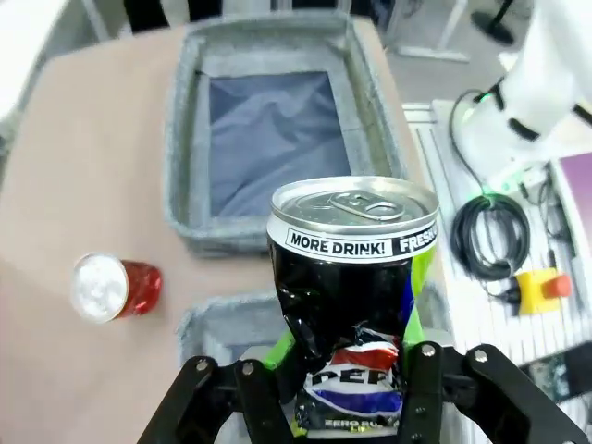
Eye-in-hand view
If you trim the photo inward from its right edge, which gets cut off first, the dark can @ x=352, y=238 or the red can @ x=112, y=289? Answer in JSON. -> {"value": "the dark can"}
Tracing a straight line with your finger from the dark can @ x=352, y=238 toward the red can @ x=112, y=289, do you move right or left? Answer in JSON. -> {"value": "left"}
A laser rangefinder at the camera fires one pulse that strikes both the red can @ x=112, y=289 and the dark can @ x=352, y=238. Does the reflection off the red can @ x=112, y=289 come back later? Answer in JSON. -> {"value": "yes"}
